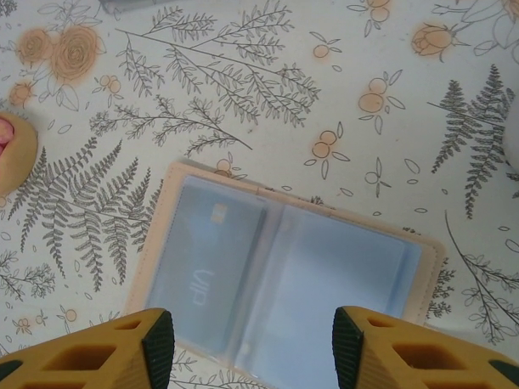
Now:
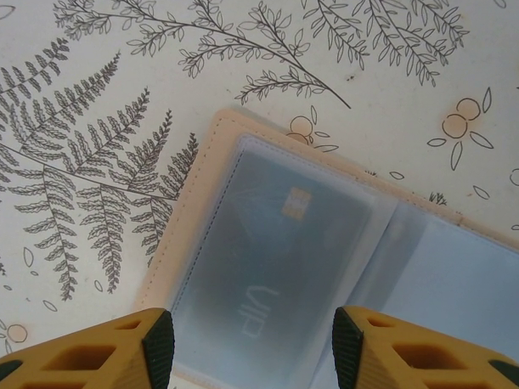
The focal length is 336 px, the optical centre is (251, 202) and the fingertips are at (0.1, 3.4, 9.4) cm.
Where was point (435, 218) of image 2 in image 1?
[311, 214]
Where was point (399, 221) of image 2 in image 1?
[286, 218]
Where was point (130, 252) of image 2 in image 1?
[131, 257]
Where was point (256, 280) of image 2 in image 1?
[199, 266]
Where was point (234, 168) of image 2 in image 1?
[180, 196]
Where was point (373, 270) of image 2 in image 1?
[272, 252]
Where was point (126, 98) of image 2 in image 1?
[126, 164]
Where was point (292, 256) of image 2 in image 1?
[219, 248]
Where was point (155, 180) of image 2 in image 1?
[143, 210]
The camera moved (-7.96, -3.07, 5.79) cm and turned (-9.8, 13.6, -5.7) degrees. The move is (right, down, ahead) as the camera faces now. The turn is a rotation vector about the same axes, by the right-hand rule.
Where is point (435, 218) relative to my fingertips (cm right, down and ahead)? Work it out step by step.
In image 1: (311, 214)
Lens distortion: small
Without the rotation = (311, 214) rotated by (9.8, -13.6, 5.7) degrees = (232, 158)
Parallax in x = 232 - 435 = -203 px
Pixels from centre = 232 - 251 = -19 px
Depth = (focal length × move right - pixels from centre × move ahead) / parallax = (336 × (-7.96) - (-19) × 5.79) / (-203) = (-2674.56 - (-110.01)) / (-203) = -2564.55 / (-203) = 12.6 cm
Right of the camera = (x - centre x) × depth / focal length = (435 - 251) × 12.6 / 336 = 6.9 cm
Down from the camera = (y - centre y) × depth / focal length = (218 - 202) × 12.6 / 336 = 0.6 cm
Offset = (right, down, depth) - fingertips = (6.9, 0.6, 12.6) - (0.1, 3.4, 9.4) = (6.8, -2.8, 3.2) cm
Between the fingers? no
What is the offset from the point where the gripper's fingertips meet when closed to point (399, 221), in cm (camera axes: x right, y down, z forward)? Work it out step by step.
In image 1: (286, 218)
Lens distortion: small
Without the rotation = (286, 218) rotated by (9.8, -13.6, 5.7) degrees = (207, 159)
Parallax in x = 207 - 399 = -192 px
Pixels from centre = 207 - 251 = -44 px
Depth = (focal length × move right - pixels from centre × move ahead) / parallax = (336 × (-7.96) - (-44) × 5.79) / (-192) = (-2674.56 - (-254.76)) / (-192) = -2419.8 / (-192) = 12.6 cm
Right of the camera = (x - centre x) × depth / focal length = (399 - 251) × 12.6 / 336 = 5.5 cm
Down from the camera = (y - centre y) × depth / focal length = (221 - 202) × 12.6 / 336 = 0.7 cm
Offset = (right, down, depth) - fingertips = (5.5, 0.7, 12.6) - (0.1, 3.4, 9.4) = (5.4, -2.7, 3.2) cm
Between the fingers? no
